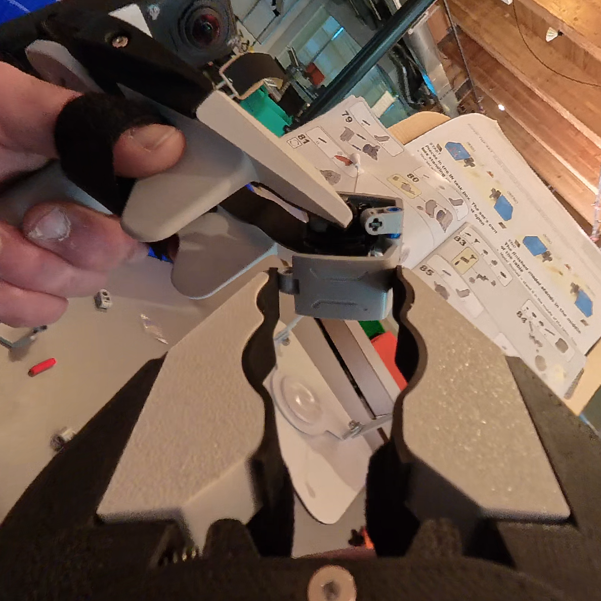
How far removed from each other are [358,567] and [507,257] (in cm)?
41.7

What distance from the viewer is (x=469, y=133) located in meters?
0.452

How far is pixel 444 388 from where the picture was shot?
8.1cm

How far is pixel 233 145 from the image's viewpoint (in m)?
0.146

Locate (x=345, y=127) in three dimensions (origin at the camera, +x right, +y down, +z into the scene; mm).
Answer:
(49, -175, 414)

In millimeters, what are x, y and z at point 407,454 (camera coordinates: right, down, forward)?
(19, 27, 69)

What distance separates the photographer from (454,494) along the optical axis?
0.205 feet

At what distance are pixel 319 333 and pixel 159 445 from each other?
1.804 ft

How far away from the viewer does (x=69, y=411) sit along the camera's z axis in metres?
0.265

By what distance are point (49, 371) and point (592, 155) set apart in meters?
5.984

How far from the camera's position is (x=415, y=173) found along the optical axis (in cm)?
39.7

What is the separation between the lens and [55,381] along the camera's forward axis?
272mm

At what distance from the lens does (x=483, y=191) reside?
0.423m

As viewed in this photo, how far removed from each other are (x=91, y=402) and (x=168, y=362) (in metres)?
0.222

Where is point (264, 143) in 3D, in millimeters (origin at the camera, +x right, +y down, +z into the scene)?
(-11, -54, 144)

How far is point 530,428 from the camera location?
2.81 inches
